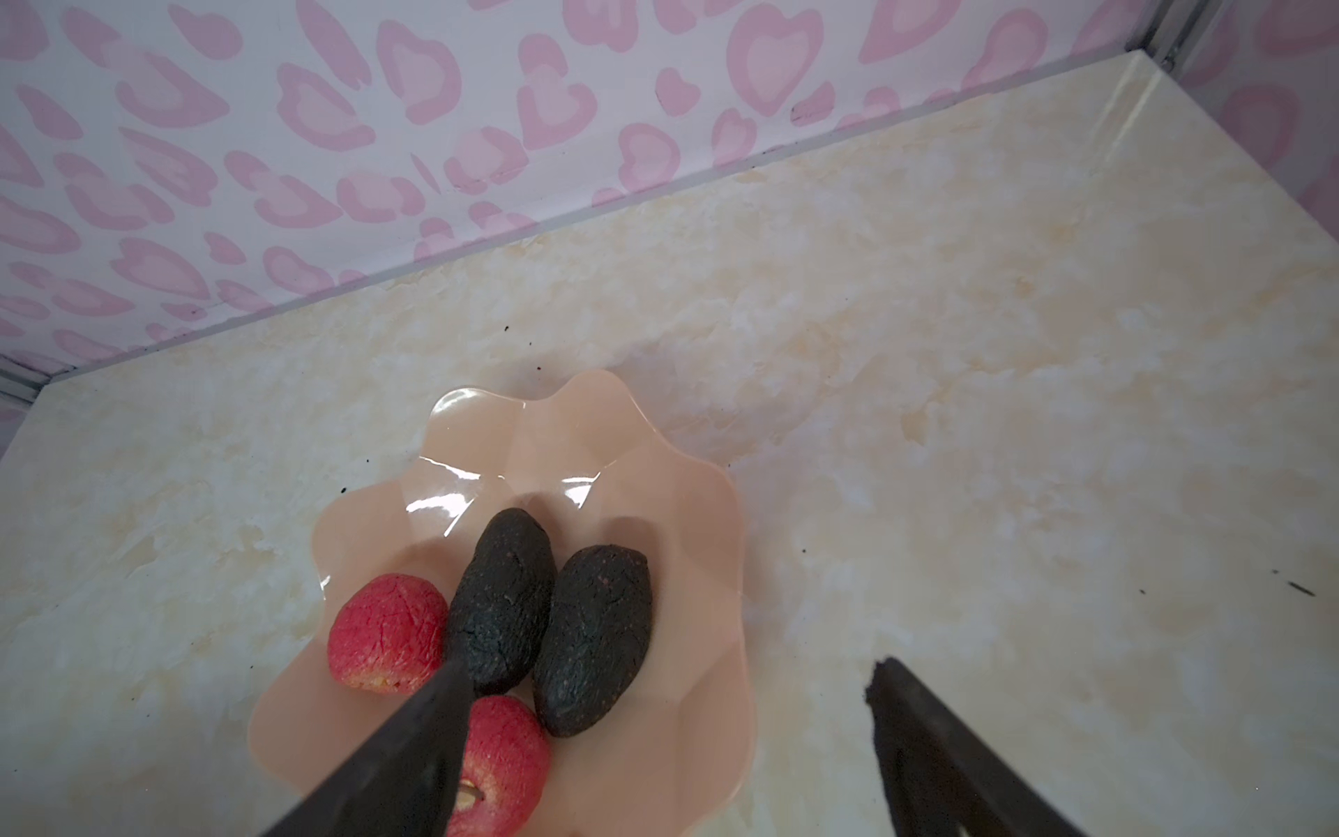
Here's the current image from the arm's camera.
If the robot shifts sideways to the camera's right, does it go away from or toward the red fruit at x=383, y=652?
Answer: away from
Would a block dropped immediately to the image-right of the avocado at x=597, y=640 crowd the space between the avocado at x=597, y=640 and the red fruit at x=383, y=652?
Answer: no
